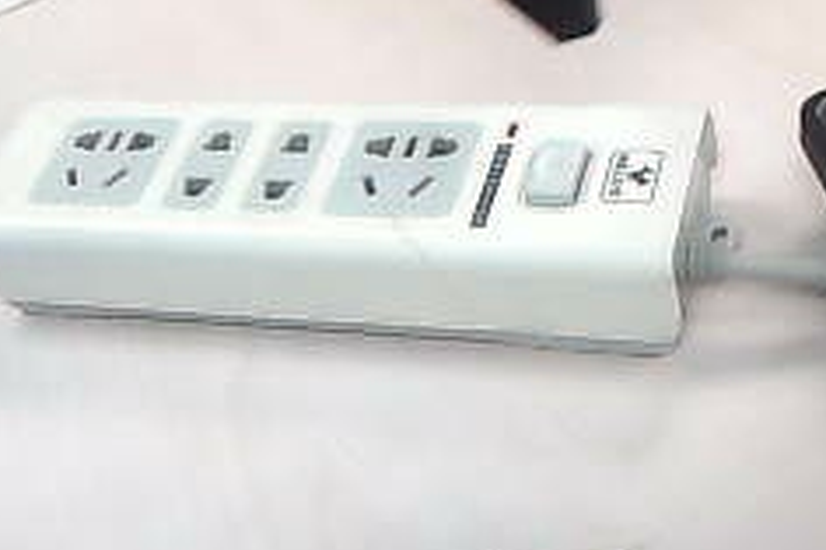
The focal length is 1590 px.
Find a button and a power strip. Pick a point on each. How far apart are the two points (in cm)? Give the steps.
Button: pixel (554, 169), depth ≈ 38.3 cm
Power strip: pixel (337, 215), depth ≈ 39.5 cm
Gap in the image plane ≈ 5.4 cm
Depth gap = 39.5 − 38.3 = 1.2 cm
Distance = √(gap in the image plane² + depth gap²) = √(5.4² + 1.2²) = 5.5 cm
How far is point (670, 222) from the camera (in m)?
0.364
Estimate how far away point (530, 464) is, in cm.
36.8
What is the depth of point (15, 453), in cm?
41.1
